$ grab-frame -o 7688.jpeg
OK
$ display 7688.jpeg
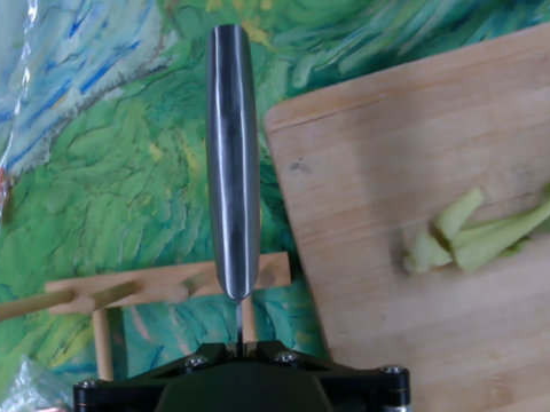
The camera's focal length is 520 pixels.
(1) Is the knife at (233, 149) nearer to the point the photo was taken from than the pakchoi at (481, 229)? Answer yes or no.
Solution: yes
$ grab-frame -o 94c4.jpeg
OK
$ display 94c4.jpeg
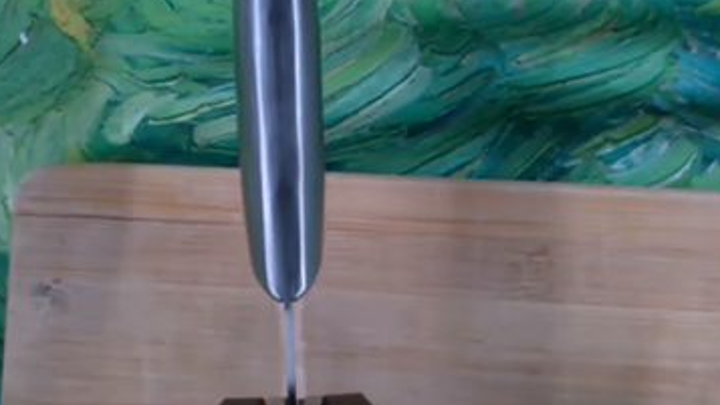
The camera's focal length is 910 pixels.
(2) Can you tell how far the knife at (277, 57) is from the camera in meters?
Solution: 0.160m
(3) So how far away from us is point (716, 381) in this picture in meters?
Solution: 0.308m
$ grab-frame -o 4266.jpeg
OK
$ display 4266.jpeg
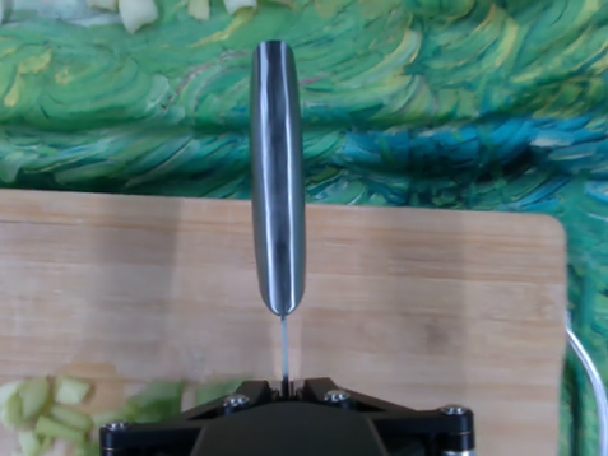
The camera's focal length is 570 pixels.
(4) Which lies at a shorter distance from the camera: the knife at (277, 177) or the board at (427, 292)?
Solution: the knife
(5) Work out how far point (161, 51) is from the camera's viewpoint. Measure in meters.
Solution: 0.348m
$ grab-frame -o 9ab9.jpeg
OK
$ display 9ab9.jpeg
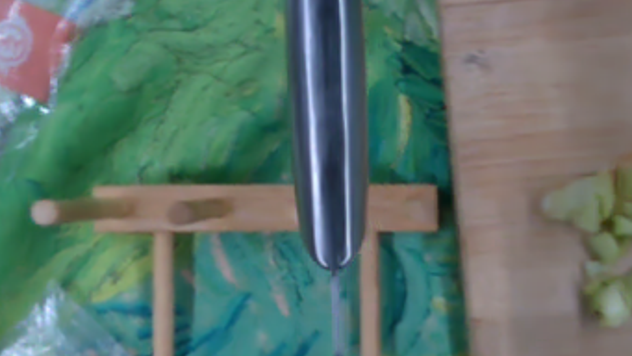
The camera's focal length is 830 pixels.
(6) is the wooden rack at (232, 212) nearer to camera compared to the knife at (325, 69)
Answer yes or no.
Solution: no
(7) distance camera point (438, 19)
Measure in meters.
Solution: 0.384m
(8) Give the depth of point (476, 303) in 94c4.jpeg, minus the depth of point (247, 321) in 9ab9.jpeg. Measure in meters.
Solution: -0.093m
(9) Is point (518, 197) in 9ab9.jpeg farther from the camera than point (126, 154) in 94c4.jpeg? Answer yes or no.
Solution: yes
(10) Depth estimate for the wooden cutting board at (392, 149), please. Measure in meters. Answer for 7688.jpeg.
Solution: 0.331m
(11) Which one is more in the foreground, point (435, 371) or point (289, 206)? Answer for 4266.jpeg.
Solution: point (289, 206)
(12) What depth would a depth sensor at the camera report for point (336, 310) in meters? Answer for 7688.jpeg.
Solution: 0.328m
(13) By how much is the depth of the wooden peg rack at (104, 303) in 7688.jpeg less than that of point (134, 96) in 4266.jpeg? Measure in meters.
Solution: 0.085m
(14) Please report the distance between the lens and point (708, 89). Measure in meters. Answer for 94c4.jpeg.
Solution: 0.316m
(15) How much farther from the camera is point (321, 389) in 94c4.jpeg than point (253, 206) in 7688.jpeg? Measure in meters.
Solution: 0.136m
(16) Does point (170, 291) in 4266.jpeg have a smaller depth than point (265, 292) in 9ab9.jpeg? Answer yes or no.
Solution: yes
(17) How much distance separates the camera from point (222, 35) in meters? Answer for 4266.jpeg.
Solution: 0.352m
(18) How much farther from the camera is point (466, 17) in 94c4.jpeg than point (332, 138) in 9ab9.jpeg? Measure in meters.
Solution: 0.154m
